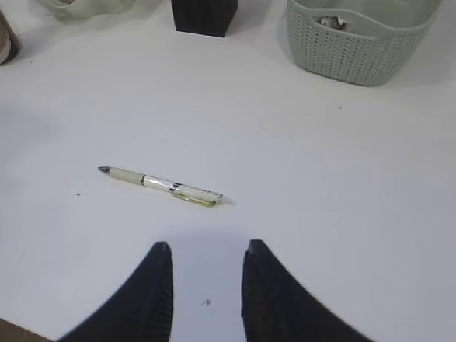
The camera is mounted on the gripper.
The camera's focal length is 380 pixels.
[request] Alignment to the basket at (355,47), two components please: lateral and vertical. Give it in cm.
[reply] Right by 16.1 cm and up by 2.5 cm.
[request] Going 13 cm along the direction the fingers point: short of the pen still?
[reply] Yes.
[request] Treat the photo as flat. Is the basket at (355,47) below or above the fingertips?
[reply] Above.
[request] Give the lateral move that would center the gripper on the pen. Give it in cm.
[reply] Left by 3.6 cm.
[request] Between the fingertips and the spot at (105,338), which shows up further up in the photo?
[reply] The fingertips.
